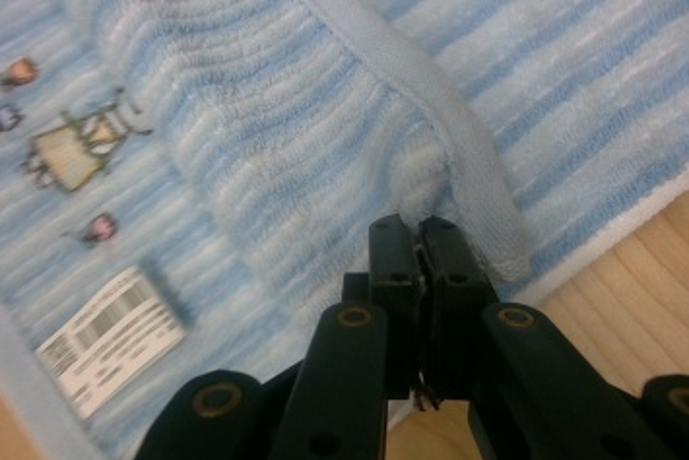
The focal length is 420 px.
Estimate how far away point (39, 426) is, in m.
0.11
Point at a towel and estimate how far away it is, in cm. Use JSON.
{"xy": [251, 107], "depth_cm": 12.8}
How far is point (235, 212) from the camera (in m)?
0.12
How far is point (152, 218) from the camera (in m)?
0.12
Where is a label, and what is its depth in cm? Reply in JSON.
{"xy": [113, 340], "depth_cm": 11.3}
